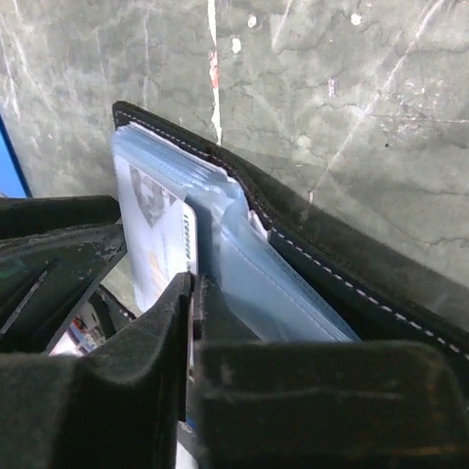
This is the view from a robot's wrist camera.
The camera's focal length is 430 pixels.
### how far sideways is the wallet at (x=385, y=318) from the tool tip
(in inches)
Right by 1.9 in.

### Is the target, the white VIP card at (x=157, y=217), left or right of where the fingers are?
Left.

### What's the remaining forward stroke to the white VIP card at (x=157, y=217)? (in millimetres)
26 mm.

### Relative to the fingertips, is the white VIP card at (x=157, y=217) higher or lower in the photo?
Higher.

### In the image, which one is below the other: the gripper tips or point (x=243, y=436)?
Point (x=243, y=436).

